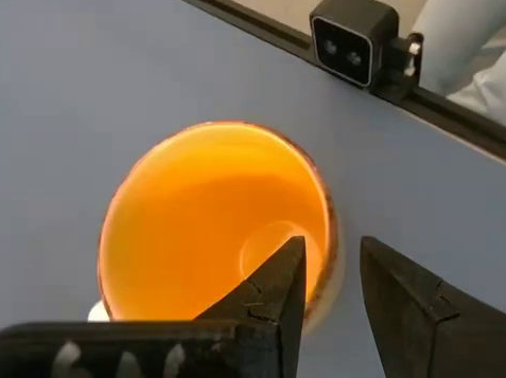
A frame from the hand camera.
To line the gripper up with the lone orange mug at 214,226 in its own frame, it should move 0.06 meters to the left and 0.02 meters down.
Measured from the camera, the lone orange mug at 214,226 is 0.18 meters away.
